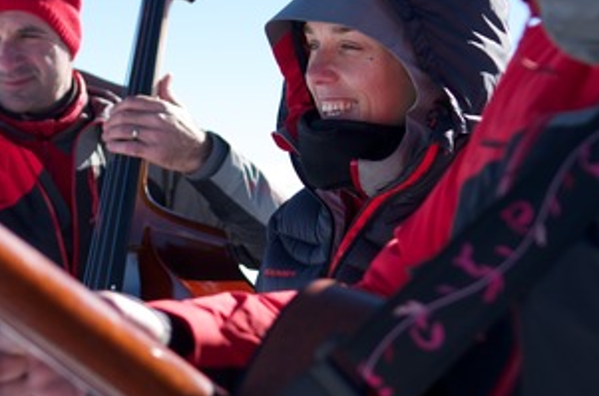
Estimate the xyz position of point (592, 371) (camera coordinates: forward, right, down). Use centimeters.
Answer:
(113, 32, 19)

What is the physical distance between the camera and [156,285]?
2.91 metres

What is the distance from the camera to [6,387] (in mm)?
1403

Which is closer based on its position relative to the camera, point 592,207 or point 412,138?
point 592,207

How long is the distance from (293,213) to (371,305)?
1.41 meters

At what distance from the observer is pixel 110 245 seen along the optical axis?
9.24 feet

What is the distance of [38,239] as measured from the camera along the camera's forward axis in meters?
3.20

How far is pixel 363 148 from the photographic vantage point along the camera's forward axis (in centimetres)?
265

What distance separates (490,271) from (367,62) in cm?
154

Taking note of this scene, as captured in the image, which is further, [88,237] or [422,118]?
[88,237]

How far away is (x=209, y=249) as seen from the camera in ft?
10.5

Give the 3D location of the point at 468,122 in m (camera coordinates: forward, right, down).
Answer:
(2.60, 0.43, -0.20)

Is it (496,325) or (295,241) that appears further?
(295,241)

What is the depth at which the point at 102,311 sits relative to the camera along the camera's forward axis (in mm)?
1236

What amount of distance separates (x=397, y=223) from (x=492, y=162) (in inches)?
43.2

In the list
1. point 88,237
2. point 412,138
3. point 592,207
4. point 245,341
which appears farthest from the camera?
point 88,237

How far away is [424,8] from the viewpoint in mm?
2643

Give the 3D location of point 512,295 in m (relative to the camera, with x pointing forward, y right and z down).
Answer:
(1.21, 0.25, 0.12)

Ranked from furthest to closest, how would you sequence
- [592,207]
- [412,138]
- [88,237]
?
[88,237], [412,138], [592,207]

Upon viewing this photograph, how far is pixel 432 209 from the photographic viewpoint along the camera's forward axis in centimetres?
164

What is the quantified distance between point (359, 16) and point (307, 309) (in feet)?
4.34

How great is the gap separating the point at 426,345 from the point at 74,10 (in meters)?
2.84

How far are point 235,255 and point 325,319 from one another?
194 cm
